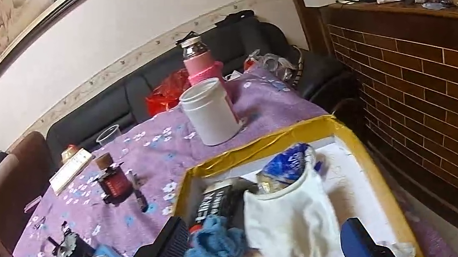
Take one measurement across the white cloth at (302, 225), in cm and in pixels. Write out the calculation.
Real span ≈ 8.2 cm
Endpoints: (249, 245), (335, 214)
Span in pixels = √((335 - 249)² + (245 - 214)²) = 91 px
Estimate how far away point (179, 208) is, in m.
0.313
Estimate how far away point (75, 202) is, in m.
0.525
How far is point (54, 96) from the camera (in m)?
1.460
